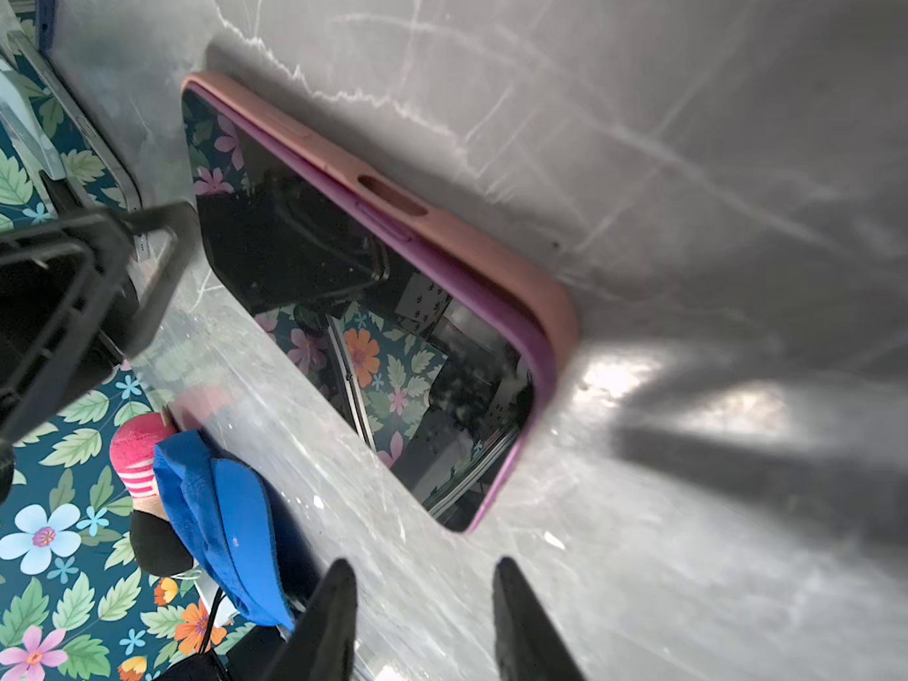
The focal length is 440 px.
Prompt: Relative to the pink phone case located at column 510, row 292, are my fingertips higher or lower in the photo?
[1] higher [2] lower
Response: 2

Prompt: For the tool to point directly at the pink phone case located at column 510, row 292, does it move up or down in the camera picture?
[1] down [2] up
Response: 2

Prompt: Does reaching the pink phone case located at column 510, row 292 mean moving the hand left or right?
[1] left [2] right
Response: 2

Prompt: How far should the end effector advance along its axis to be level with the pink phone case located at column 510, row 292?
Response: 19 mm.

